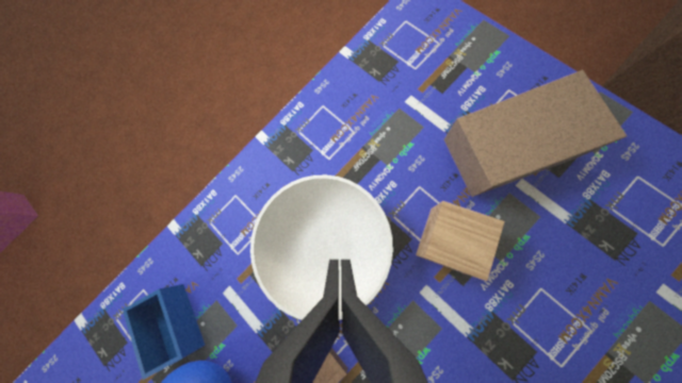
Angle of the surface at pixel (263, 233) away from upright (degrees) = 19 degrees
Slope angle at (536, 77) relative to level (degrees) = 0 degrees
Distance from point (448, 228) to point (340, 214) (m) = 0.116 m
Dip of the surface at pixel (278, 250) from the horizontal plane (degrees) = 48 degrees
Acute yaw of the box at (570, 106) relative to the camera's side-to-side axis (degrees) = 20 degrees
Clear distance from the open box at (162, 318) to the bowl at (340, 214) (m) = 0.104 m
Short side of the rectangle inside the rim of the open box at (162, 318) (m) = 0.037 m
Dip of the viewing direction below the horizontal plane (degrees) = 77 degrees
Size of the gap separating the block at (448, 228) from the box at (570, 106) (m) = 0.027 m
